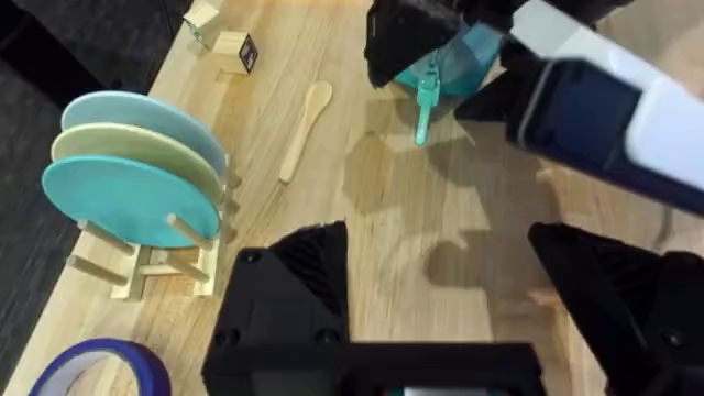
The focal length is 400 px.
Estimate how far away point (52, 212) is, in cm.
143.4
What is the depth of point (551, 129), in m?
0.114
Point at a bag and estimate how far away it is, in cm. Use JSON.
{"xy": [468, 59], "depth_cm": 32.7}
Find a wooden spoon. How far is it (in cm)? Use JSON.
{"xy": [303, 131], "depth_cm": 37.1}
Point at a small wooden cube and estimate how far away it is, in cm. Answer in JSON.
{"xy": [233, 50], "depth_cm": 39.2}
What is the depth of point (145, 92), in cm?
161.6
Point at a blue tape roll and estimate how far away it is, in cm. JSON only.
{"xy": [94, 369], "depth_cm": 30.7}
